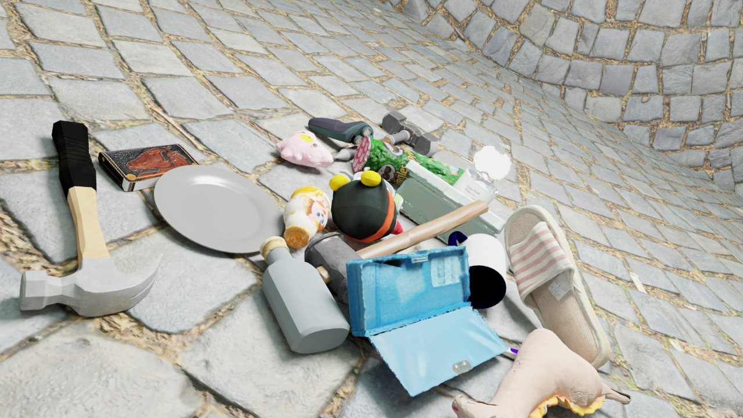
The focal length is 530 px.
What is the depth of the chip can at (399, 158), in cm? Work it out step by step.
Opposite edges: (355, 150), (452, 184)
Actual size across the line of sight ≈ 20.1 cm
Size in the image = √((452 − 355)² + (184 − 150)²) = 103 px
Depth = focal length × actual size / size in the image = 530 × 20.1 / 103 = 103.4 cm
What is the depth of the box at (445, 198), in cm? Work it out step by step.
Opposite edges: (406, 168), (502, 229)
Actual size across the line of sight ≈ 20.0 cm
Size in the image = √((502 − 406)² + (229 − 168)²) = 114 px
Depth = focal length × actual size / size in the image = 530 × 20.0 / 114 = 93.0 cm
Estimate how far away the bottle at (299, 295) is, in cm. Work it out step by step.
Opposite edges: (269, 237), (326, 351)
Actual size across the line of sight ≈ 15.3 cm
Size in the image = √((326 − 269)² + (351 − 237)²) = 127 px
Depth = focal length × actual size / size in the image = 530 × 15.3 / 127 = 63.9 cm
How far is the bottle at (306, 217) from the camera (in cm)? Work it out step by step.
Opposite edges: (304, 186), (304, 247)
Actual size across the line of sight ≈ 8.7 cm
Size in the image = 247 − 186 = 61 px
Depth = focal length × actual size / size in the image = 530 × 8.7 / 61 = 75.6 cm
